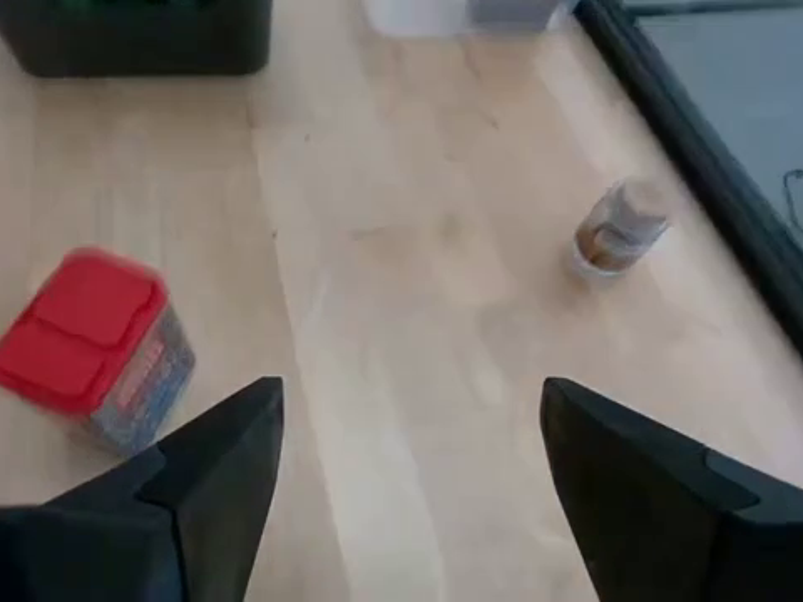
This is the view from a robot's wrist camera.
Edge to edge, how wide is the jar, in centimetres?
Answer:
4.1 cm.
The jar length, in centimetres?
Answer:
6.0 cm.
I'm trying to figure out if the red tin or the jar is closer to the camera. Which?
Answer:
The red tin.
